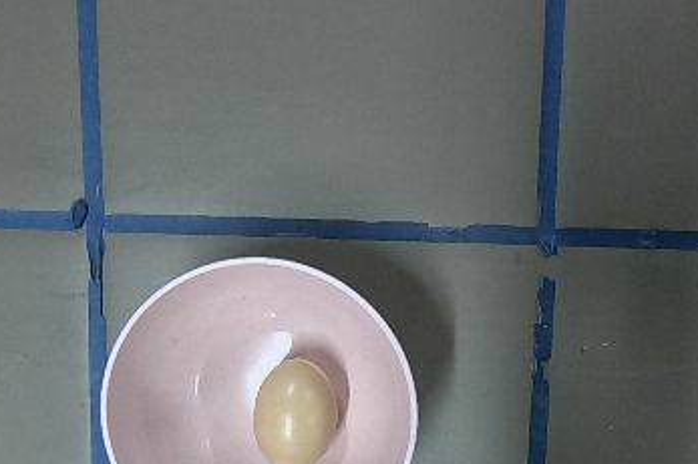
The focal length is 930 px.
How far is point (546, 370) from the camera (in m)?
0.50
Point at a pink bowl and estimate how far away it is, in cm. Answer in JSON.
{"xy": [196, 350], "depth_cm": 49.3}
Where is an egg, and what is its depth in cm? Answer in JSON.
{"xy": [294, 410], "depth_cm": 47.1}
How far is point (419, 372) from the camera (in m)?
0.51
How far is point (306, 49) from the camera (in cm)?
47.8
